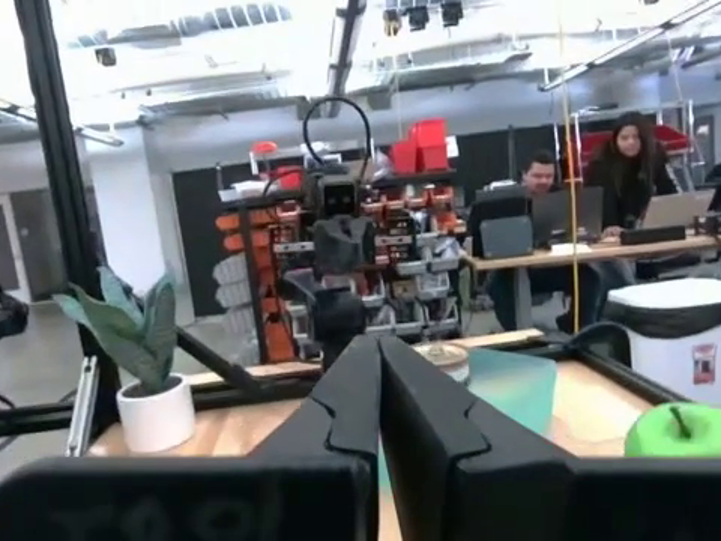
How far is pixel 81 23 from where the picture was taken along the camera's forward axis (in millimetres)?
3384

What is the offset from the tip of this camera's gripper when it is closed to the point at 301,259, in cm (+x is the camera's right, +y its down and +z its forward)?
(-7.9, -3.3, 50.1)

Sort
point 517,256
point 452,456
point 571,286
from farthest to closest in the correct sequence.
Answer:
point 571,286, point 517,256, point 452,456

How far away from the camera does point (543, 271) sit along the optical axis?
2664 mm

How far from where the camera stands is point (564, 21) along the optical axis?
406.7 cm

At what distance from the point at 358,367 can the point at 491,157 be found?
4629 mm

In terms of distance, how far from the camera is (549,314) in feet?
9.058

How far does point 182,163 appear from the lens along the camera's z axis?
473.0cm

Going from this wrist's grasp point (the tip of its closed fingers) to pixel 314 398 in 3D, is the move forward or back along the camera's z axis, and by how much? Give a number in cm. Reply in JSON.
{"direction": "back", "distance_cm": 3.6}

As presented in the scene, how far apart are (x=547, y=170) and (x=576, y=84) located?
2.754 m

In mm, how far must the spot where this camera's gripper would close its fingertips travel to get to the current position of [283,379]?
689

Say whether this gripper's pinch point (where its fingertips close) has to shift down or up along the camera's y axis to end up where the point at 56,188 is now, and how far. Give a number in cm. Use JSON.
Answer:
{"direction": "up", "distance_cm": 13.6}

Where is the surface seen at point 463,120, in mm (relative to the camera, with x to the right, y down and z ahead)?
(995, -1461, 4850)

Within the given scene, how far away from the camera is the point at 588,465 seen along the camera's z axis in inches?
1.42

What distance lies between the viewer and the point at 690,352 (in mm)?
1925

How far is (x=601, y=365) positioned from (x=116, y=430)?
0.702 metres

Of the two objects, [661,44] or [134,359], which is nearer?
[134,359]

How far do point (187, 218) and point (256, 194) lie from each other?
7.680 ft

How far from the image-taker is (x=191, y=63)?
4.243m

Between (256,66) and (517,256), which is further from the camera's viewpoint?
(256,66)

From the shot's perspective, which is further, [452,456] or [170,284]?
[170,284]

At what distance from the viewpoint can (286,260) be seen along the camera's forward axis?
2.003 feet

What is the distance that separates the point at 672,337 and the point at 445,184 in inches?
43.38

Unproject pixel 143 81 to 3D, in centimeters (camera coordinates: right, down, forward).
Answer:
(-201.5, -174.7, 438.1)

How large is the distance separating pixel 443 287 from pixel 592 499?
7.614 feet

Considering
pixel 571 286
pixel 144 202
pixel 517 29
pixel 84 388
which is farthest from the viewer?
pixel 144 202

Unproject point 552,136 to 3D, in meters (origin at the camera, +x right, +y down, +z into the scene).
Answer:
(1.702, -1.202, 4.478)
